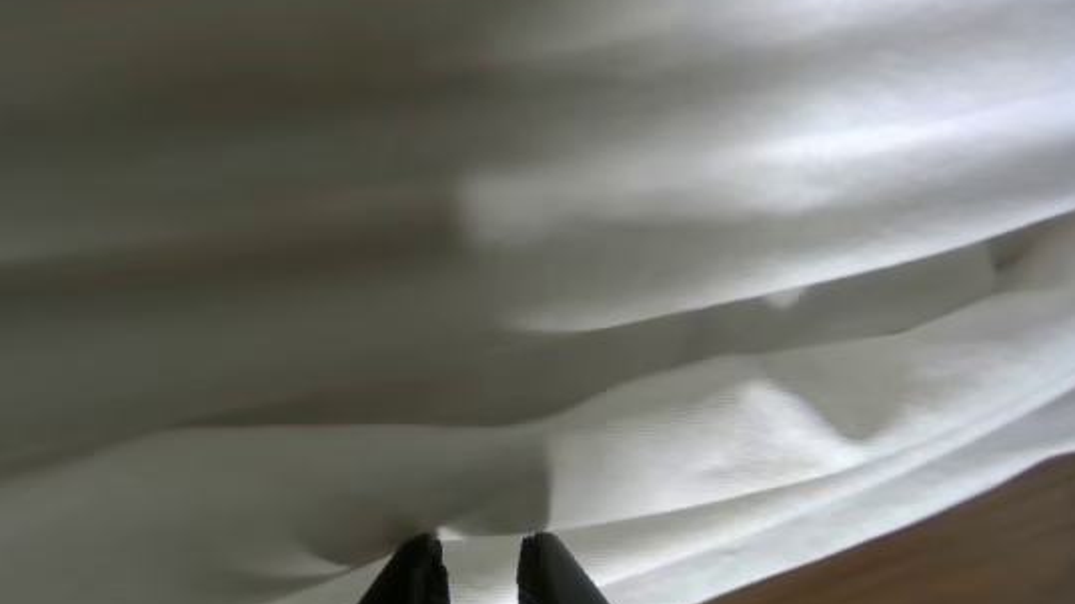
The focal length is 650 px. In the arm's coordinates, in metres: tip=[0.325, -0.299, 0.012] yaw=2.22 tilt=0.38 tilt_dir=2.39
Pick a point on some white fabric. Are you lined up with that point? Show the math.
White fabric: pixel (347, 265)
Going straight down, the gripper lands at: (448, 514)
Offset right in the image ≈ -0.014 m
Offset up in the image ≈ 0.043 m
Image right, in the arm's axes = (cos(yaw), sin(yaw)) = (cos(2.22), sin(2.22)) = (-0.605, 0.797)
Image up, in the arm's axes = (-sin(yaw), cos(yaw)) = (-0.797, -0.605)
Move = offset right · image right + offset up · image up = -0.014 · (-0.605, 0.797) + 0.043 · (-0.797, -0.605) = (-0.026, -0.037) m
New position = tip + move = (0.325, -0.299) + (-0.026, -0.037) = (0.299, -0.336) m
Length of the move = √((-0.026)² + (-0.037)²) = 0.045 m
Lined up (within 0.02 m)? 0.045 ≥ 0.02, so no
